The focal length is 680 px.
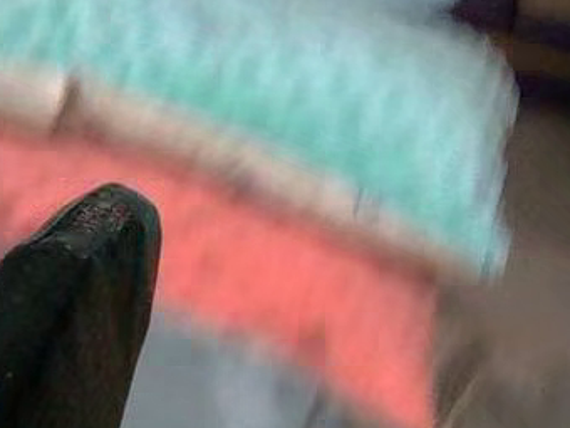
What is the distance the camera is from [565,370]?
3.047 feet

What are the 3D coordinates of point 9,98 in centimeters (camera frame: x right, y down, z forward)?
(-14.1, -6.0, 35.4)

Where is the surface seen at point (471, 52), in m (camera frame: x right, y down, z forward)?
(0.109, -0.094, 0.390)

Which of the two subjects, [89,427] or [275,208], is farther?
[275,208]

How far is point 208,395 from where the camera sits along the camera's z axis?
350mm

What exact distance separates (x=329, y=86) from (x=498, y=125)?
0.089 m

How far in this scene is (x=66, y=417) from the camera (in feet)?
0.234

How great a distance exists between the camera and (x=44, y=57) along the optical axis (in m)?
0.337

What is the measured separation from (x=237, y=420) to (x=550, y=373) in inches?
27.39

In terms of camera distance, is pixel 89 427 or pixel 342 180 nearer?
pixel 89 427

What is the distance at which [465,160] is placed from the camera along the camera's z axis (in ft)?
1.026

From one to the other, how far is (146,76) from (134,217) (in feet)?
0.823

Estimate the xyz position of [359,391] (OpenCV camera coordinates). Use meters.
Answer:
(0.036, 0.085, 0.336)

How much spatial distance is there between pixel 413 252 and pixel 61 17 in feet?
0.685

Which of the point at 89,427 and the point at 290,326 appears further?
the point at 290,326

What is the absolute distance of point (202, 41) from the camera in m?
0.335

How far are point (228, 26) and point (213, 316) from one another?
146 mm

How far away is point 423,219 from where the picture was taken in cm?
30.8

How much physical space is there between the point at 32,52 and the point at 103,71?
0.038m

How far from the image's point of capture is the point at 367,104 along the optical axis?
32.1cm

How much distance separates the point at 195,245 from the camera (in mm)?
351
